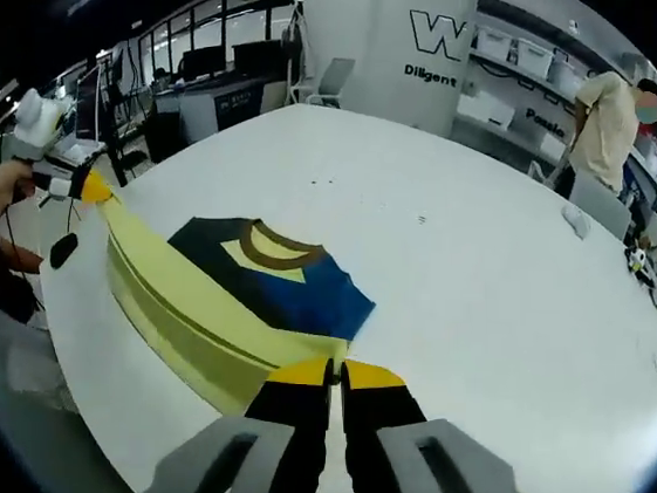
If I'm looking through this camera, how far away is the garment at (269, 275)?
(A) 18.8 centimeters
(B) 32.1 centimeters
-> (B)
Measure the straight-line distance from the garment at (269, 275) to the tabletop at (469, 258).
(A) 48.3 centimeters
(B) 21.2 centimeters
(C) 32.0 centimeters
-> (C)
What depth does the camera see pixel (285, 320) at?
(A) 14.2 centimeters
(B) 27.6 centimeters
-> (B)
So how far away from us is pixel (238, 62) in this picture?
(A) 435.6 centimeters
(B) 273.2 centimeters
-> (B)
